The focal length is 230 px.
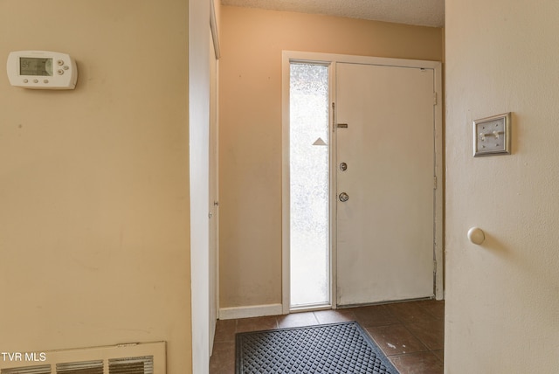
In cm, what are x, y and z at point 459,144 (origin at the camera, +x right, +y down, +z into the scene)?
(67, -16, 88)

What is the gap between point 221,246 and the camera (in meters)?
1.88

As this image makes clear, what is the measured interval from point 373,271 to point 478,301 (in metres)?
1.33

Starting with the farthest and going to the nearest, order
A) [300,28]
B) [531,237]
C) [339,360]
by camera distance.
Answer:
[300,28]
[339,360]
[531,237]

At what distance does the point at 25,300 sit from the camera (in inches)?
27.3

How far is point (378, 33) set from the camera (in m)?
2.06

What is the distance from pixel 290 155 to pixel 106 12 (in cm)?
144

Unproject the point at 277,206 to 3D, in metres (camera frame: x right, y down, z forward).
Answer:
(-0.02, 0.16, 1.95)

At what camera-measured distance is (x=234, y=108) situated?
1878 mm

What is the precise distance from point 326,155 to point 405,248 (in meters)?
1.12

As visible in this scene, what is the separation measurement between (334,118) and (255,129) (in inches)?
27.0

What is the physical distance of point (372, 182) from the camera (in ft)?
6.81

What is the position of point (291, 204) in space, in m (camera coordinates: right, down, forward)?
(0.10, 0.15, 2.01)

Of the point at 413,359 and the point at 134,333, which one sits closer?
the point at 134,333

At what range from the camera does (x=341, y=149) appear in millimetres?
2014

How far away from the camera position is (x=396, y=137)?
2094mm

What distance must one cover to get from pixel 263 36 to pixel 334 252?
188 cm

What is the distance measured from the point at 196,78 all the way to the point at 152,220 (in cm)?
54

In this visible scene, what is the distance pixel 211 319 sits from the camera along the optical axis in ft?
5.03

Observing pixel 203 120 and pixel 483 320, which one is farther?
pixel 203 120

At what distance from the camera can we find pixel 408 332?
171 centimetres

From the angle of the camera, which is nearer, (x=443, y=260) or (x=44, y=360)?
(x=44, y=360)

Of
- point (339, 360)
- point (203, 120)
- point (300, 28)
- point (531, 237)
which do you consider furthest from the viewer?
point (300, 28)
